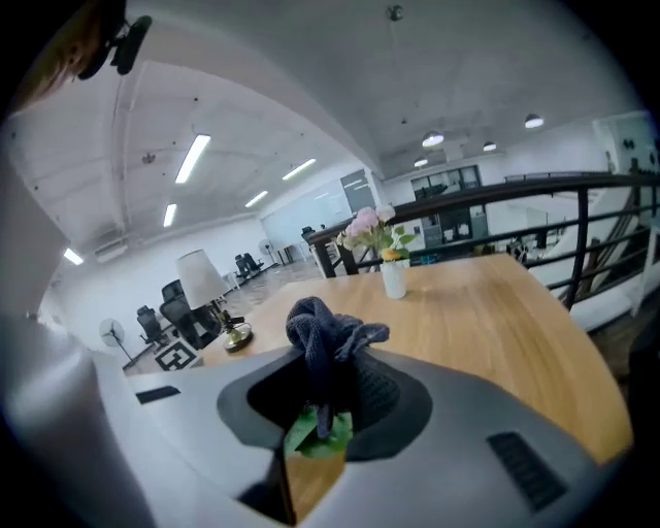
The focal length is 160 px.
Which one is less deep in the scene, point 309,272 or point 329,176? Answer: point 309,272
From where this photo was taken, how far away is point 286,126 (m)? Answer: 2.66
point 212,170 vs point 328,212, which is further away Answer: point 328,212
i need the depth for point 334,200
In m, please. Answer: 4.79
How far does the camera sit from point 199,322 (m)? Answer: 1.40
